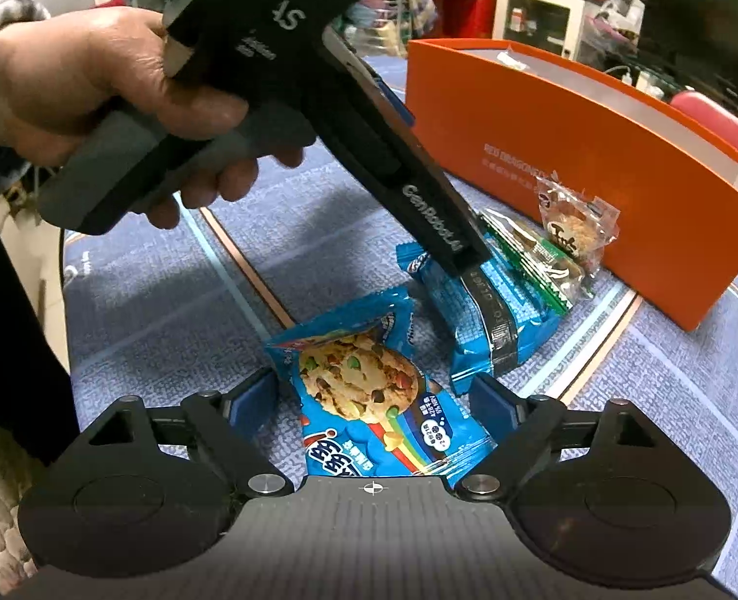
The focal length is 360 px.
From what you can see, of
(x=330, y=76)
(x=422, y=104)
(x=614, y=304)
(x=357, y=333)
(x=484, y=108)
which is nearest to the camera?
(x=330, y=76)

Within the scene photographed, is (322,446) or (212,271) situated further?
(212,271)

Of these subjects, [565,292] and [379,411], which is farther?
[565,292]

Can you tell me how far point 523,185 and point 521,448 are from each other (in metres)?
0.210

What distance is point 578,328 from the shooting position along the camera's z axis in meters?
0.183

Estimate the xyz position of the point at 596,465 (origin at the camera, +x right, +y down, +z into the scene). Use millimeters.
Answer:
(42, 31, 52)

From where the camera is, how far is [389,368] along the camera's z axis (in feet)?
0.496

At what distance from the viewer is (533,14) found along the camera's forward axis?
3.953 ft

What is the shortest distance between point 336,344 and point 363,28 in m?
1.515

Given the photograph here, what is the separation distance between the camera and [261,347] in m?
0.176

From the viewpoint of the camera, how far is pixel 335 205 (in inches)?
9.97

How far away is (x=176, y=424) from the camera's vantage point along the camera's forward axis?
8.0cm

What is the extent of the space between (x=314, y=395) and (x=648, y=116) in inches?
14.47

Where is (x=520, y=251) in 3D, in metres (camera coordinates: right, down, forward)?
(0.074, -0.024, 0.167)

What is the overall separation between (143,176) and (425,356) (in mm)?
149

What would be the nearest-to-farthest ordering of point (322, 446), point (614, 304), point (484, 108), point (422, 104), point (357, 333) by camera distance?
point (322, 446), point (357, 333), point (614, 304), point (484, 108), point (422, 104)

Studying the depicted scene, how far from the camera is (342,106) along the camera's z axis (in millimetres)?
93

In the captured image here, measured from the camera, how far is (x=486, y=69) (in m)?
0.196

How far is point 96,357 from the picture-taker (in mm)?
165

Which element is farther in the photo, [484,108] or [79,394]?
[484,108]

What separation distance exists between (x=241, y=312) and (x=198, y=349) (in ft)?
0.103

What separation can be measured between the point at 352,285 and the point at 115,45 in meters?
0.166

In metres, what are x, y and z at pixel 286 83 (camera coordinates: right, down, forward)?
(-0.024, -0.060, 0.086)
